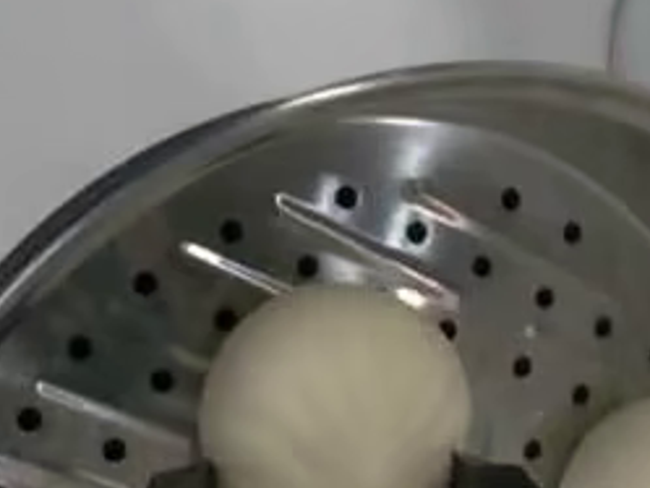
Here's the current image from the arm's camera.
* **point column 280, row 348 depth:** 23.2 centimetres
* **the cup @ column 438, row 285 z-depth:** Not in view
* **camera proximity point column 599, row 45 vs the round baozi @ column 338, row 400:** The round baozi @ column 338, row 400
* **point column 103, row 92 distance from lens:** 37.6 centimetres
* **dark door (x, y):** Not in frame
